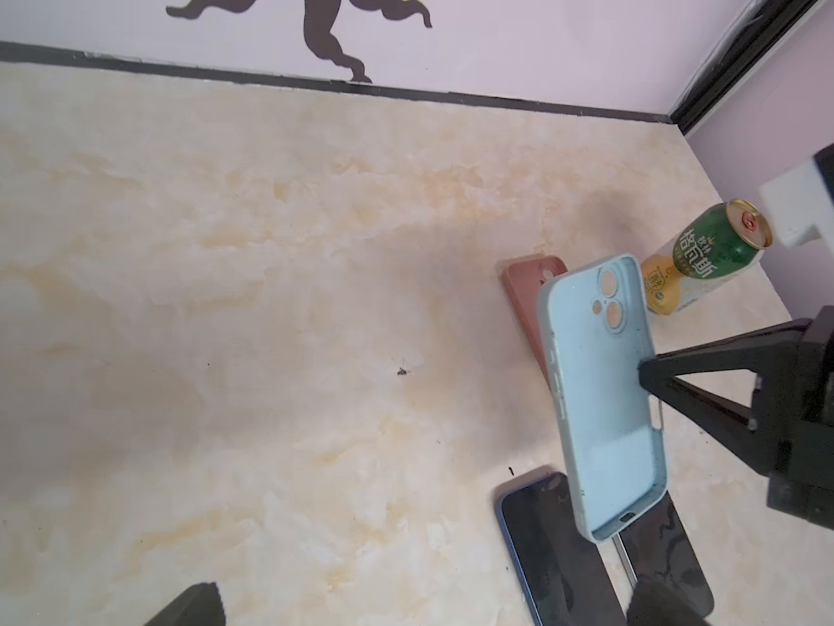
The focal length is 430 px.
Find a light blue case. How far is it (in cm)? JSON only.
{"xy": [610, 437], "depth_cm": 25.6}
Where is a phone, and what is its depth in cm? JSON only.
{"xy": [559, 565], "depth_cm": 32.3}
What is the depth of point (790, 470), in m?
0.184
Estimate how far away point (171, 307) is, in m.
0.301
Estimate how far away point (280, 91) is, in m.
0.411
